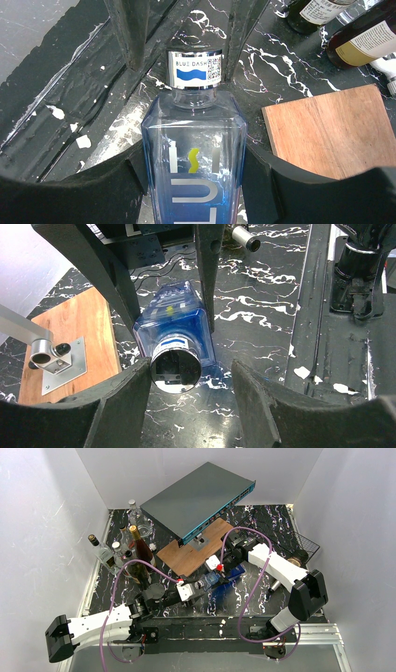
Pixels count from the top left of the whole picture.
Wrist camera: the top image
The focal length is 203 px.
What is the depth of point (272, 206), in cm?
8.0
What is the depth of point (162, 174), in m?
0.12
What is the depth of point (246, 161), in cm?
12.0
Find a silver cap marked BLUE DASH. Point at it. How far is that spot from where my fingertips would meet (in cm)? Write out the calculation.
Where the fingertips would meet: pixel (195, 140), depth ≈ 14.9 cm
Silver cap marked BLUE DASH: pixel (194, 69), depth ≈ 10.9 cm
Forward = object depth − fingertip depth = 10.9 − 14.9 = -4.0 cm
Right of the fingertips ≈ 0.0 cm
Down from the fingertips ≈ -4.3 cm
Distance = √(forward² + right² + down²) = √((-4.0)² + 0.0² + (-4.3)²) = 5.9 cm
